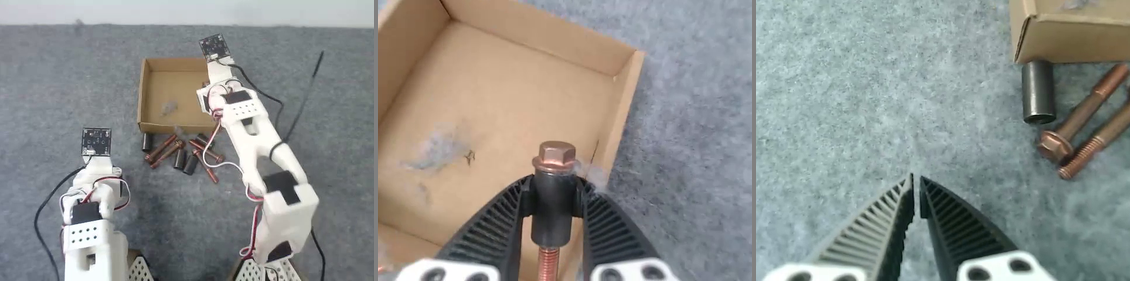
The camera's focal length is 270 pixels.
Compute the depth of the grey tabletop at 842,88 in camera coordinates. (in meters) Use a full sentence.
The grey tabletop at 842,88 lies at roughly 0.180 metres from the camera.

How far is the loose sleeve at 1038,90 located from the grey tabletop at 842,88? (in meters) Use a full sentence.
Measured point to point, the loose sleeve at 1038,90 and the grey tabletop at 842,88 are 0.124 metres apart.

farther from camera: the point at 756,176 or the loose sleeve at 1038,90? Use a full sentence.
Comparing the point at 756,176 with the loose sleeve at 1038,90, the object at greater depth is the point at 756,176.

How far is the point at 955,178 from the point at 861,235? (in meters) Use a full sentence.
The vector from the point at 955,178 to the point at 861,235 has a length of 0.074 metres.

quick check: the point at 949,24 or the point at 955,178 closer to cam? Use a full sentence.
Of the two, the point at 949,24 and the point at 955,178, the one nearest the camera is the point at 955,178.

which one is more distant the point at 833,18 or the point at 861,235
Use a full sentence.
Between the point at 861,235 and the point at 833,18, the one that lies farther from the camera is the point at 833,18.

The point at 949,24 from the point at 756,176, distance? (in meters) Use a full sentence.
From the point at 949,24 to the point at 756,176 it is 0.163 metres.

